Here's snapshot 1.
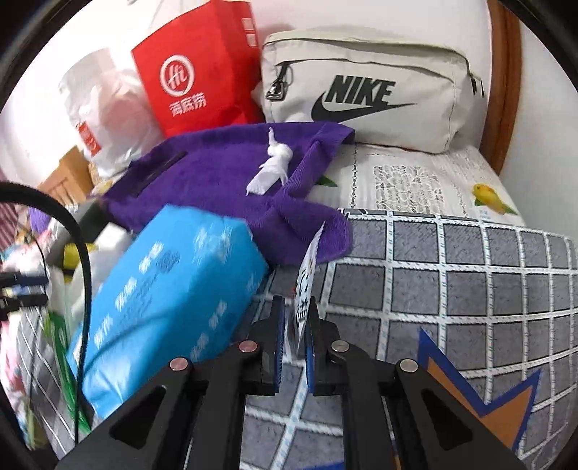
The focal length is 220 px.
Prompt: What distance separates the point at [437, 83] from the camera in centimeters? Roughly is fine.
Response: Roughly 19 cm.

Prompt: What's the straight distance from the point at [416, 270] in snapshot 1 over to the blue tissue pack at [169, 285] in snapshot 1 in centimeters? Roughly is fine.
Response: roughly 16 cm

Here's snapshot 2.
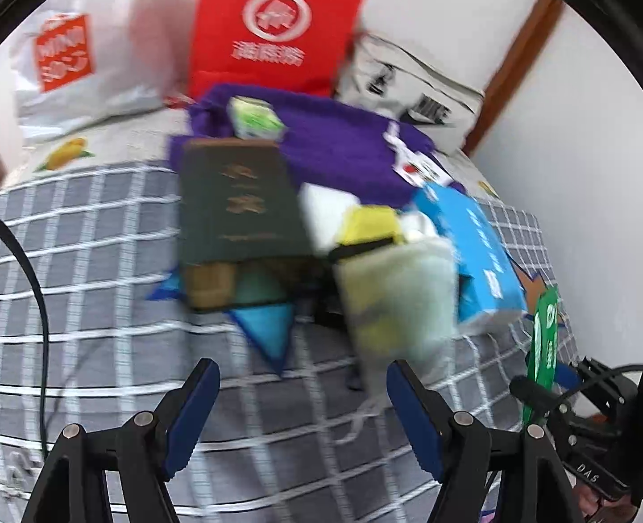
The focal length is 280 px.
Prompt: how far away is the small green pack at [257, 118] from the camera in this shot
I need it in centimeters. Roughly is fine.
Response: Approximately 29 cm.

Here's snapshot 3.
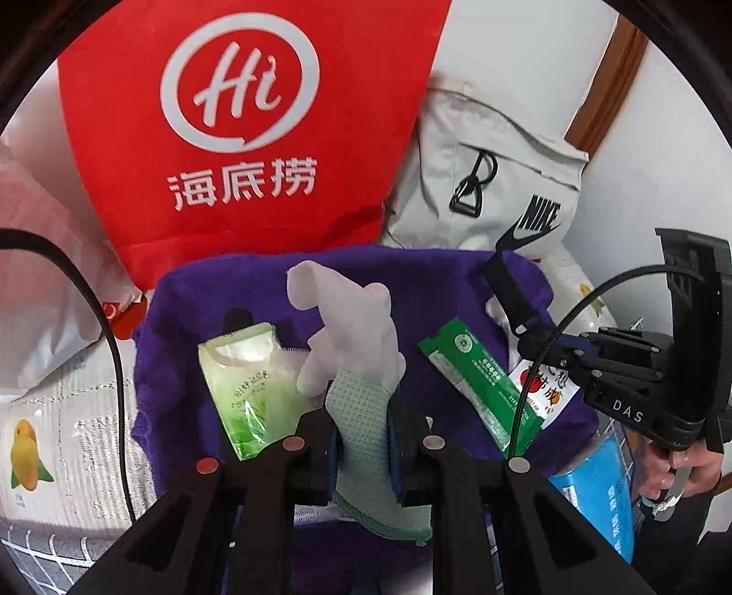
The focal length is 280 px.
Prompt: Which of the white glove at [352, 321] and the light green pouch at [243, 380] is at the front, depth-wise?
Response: The white glove is the nearer one.

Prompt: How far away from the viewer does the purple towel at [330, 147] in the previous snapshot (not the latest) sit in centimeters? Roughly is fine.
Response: That's 34 cm.

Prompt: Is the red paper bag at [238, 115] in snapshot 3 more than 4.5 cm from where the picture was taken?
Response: Yes.

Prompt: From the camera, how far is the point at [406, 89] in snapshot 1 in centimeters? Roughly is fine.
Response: That's 21 cm.

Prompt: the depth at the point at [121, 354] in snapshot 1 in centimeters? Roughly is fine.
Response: Looks like 8 cm.

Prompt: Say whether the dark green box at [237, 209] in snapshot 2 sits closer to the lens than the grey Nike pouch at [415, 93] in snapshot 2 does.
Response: Yes.

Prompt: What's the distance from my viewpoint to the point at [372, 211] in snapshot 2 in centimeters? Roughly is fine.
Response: Estimated at 19 cm.

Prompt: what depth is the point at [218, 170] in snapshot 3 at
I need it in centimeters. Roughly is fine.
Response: Somewhere near 14 cm.

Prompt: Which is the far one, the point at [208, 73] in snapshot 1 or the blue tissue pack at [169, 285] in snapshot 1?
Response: The point at [208, 73] in snapshot 1, by depth.

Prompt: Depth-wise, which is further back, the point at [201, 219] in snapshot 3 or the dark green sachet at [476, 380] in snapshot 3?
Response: The dark green sachet at [476, 380] in snapshot 3 is deeper.

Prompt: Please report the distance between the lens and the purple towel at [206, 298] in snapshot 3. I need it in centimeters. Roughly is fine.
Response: Estimated at 18 cm.

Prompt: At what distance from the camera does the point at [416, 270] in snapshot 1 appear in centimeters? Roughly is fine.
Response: Looks like 14 cm.

